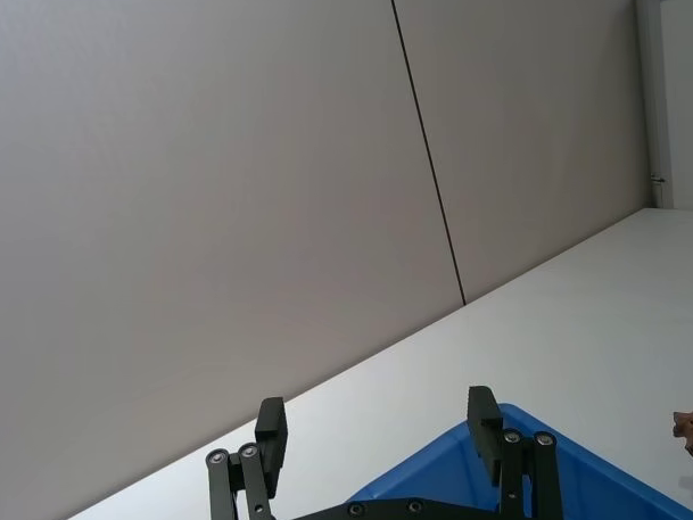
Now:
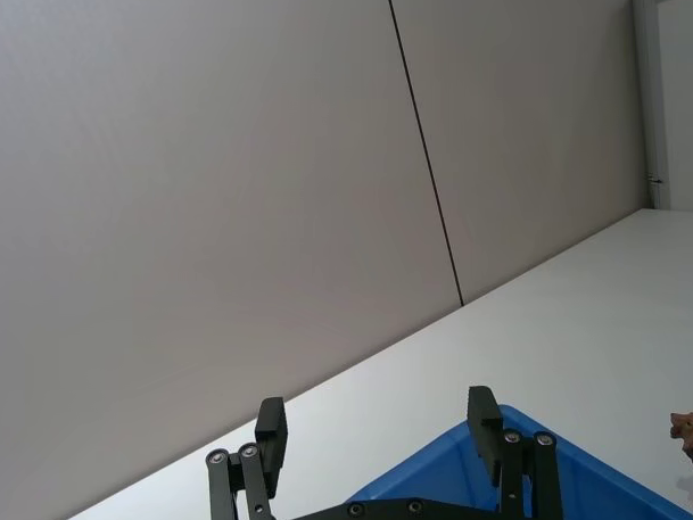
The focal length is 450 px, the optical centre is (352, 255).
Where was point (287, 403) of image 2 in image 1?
[287, 403]
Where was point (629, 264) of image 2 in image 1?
[632, 263]
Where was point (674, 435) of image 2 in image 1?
[676, 433]
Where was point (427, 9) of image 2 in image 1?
[428, 8]
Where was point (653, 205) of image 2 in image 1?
[656, 204]
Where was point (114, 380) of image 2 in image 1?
[114, 379]
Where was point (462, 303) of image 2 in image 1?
[464, 302]
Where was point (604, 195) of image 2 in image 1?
[607, 194]
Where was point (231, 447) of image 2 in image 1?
[231, 447]
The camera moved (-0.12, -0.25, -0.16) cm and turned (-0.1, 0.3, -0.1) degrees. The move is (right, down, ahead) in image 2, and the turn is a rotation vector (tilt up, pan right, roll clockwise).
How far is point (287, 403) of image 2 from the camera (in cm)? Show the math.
In image 1: (287, 403)
Lens distortion: small
Corrected for the turn = (287, 403) rotated by (0.1, -0.3, 0.1) degrees = (284, 402)
Parallax in x = 284 - 287 = -3 px, too small to triangulate
Depth by eye ≈ 54.3 cm
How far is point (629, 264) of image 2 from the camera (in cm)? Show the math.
In image 1: (632, 263)
Lens distortion: small
Corrected for the turn = (632, 263) rotated by (0.1, -0.3, 0.1) degrees = (629, 263)
Parallax in y = 263 - 264 = -1 px, too small to triangulate
Depth by eye ≈ 62.8 cm
